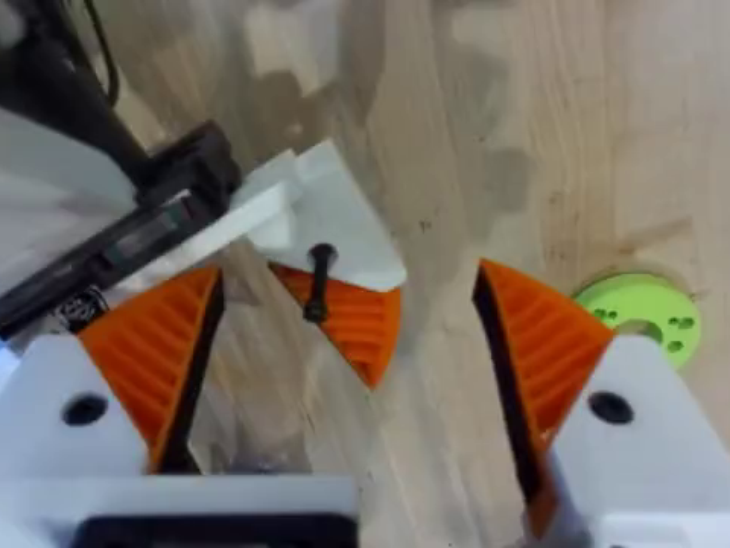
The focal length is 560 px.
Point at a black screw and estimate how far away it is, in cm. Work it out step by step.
Location: (321, 253)
Edge pixels: (316, 323), (324, 244)
Size in the image = √((324 - 316)² + (323 - 244)²) = 79 px
True size ≈ 2.8 cm
Distance from the camera = focal length × true size / size in the image = 560 × 2.8 / 79 = 19.8 cm
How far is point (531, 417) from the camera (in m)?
0.123
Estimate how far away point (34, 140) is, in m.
0.136
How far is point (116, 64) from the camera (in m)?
0.335
